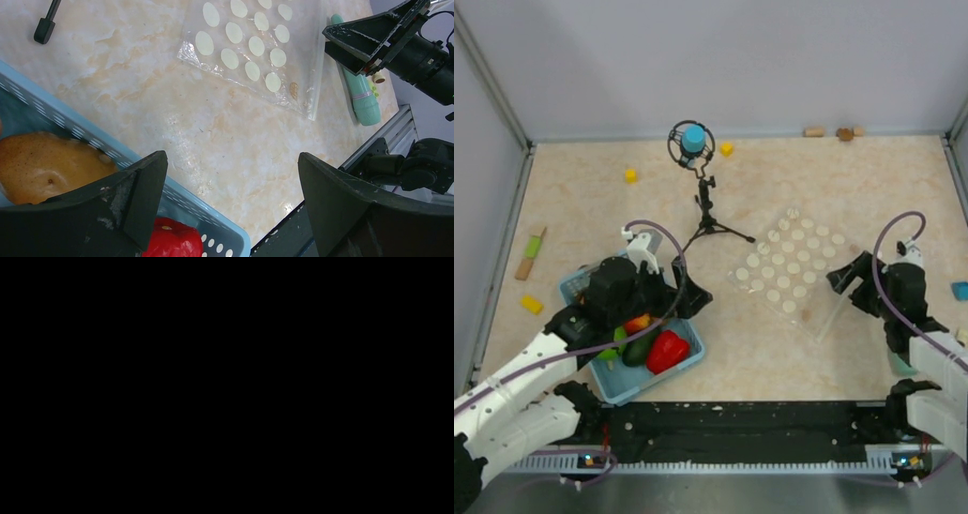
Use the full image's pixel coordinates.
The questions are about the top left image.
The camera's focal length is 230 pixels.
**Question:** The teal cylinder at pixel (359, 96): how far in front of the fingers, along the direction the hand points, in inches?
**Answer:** 10.7 inches.

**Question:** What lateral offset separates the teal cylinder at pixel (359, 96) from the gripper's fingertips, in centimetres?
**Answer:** Right: 26.3 centimetres.

